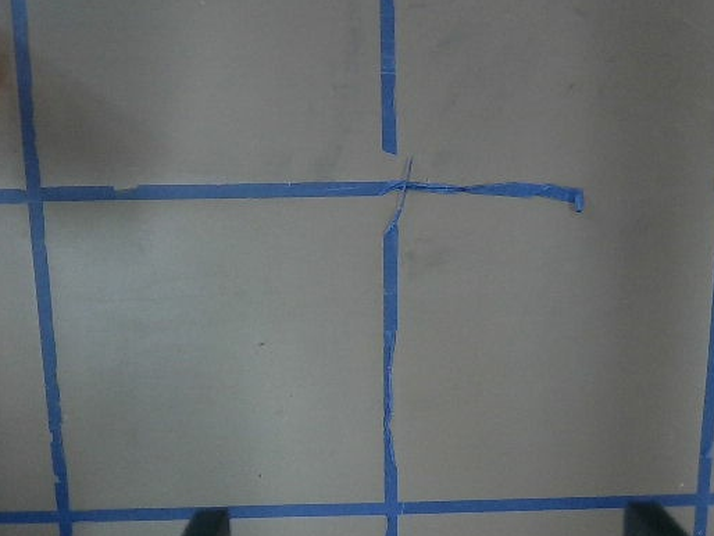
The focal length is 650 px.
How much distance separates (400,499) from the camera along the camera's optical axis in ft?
1.580

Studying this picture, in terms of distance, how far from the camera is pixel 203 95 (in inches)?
17.43

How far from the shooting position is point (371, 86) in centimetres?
44.2

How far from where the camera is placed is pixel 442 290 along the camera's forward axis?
46.0 cm

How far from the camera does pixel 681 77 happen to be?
440 mm

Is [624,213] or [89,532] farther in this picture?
[89,532]

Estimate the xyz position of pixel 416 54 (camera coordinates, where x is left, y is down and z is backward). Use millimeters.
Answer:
(-40, -144, -439)

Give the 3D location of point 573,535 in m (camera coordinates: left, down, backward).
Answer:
(-0.166, 0.206, -0.485)

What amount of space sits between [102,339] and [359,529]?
23.7 centimetres

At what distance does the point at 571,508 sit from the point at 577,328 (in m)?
0.142

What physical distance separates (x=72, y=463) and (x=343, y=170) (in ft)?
0.964

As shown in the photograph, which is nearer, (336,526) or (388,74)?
(388,74)

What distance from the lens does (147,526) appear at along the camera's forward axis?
48.5 centimetres

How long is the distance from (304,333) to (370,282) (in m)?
0.060

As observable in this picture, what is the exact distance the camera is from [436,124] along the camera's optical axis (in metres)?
0.445

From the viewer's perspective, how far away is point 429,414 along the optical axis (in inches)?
18.61

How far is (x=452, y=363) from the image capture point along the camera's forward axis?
46.7cm

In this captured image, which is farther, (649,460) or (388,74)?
(649,460)

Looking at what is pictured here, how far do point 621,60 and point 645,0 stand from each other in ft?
0.135

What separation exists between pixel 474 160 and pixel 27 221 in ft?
1.028

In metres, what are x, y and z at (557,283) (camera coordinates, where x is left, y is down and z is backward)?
(-0.144, 0.011, -0.460)
